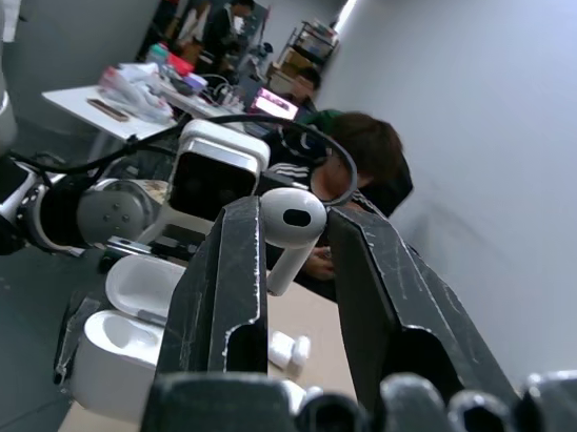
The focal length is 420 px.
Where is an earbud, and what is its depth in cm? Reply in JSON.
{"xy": [290, 226], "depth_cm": 10.2}
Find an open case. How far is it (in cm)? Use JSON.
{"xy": [131, 331], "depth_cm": 13.1}
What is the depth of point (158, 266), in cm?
15.1
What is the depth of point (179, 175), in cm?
20.0
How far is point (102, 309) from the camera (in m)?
0.15
